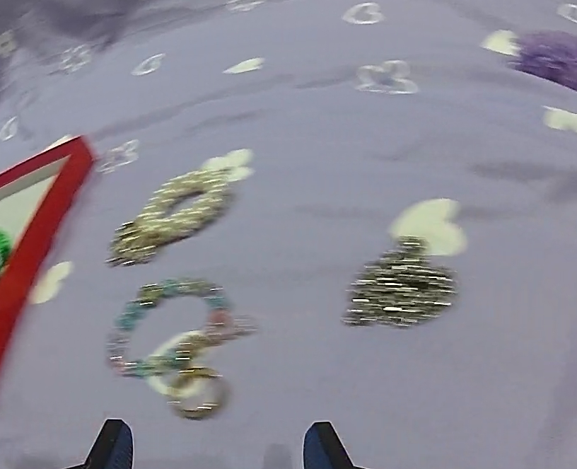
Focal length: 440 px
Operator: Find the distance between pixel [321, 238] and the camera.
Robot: 9.0 in
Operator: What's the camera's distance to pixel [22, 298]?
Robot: 10.3 in
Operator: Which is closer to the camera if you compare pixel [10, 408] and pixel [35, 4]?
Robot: pixel [10, 408]
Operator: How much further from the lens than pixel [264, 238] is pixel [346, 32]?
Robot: 6.2 in
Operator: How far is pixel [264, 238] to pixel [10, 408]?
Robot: 6.9 in
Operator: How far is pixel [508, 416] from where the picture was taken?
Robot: 5.2 in
